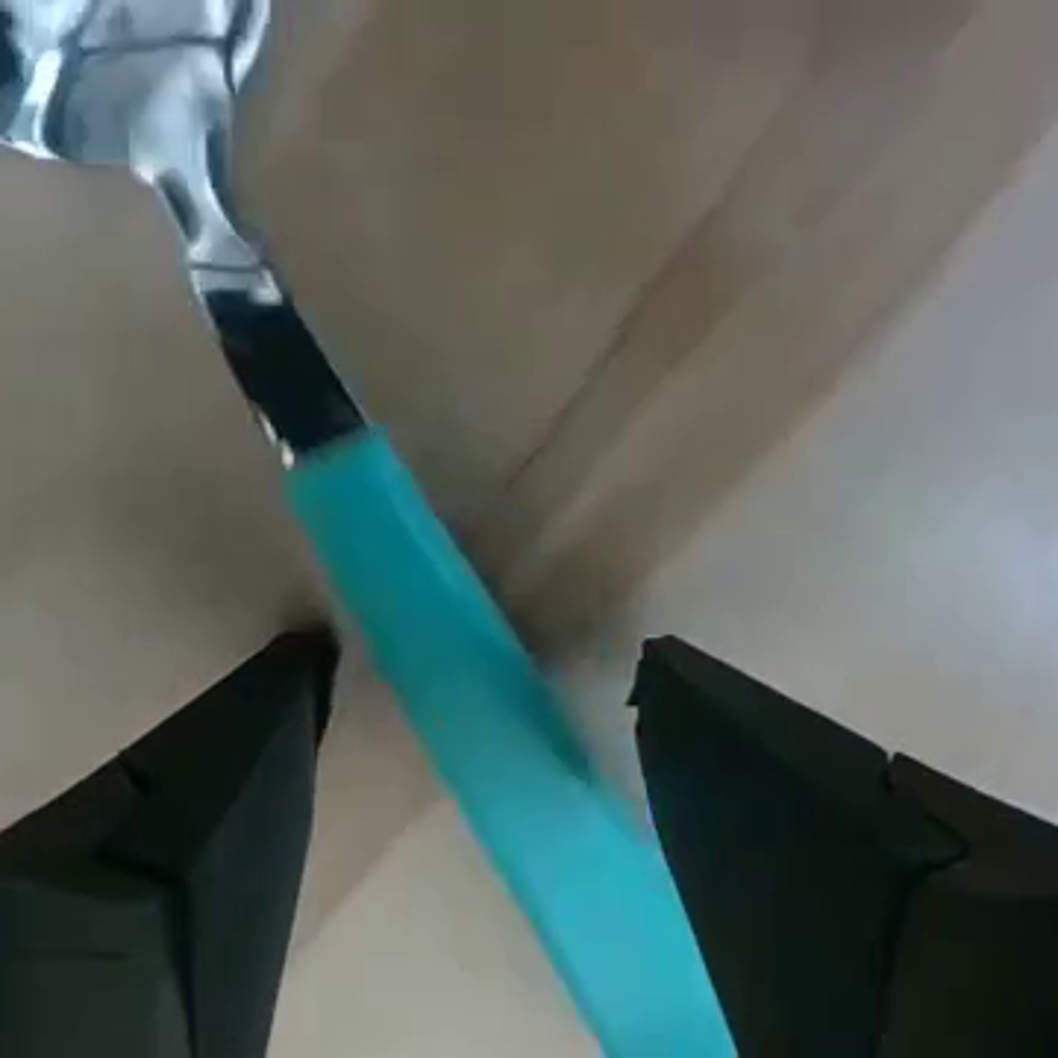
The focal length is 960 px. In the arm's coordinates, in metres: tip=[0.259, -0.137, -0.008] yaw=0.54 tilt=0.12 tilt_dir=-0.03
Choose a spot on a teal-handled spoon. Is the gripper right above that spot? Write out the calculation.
Teal-handled spoon: pixel (351, 559)
Where the gripper would land: (500, 694)
Gap right in the picture ≈ -0.016 m
Gap up in the picture ≈ 0.016 m
Picture right, in the arm's axes = (cos(yaw), sin(yaw)) = (cos(0.54), sin(0.54)) = (0.858, 0.514)
Picture up, in the arm's axes = (-sin(yaw), cos(yaw)) = (-0.514, 0.858)
Move = gap right * picture right + gap up * picture up = -0.016 * (0.858, 0.514) + 0.016 * (-0.514, 0.858) = (-0.022, 0.006) m
Target = tip + move = (0.259, -0.137) + (-0.022, 0.006) = (0.237, -0.131) m
Length of the move = sqrt((-0.022)^2 + 0.006^2) = 0.023 m
Lined up (within 0.02 m)? 0.023 >= 0.02, so no
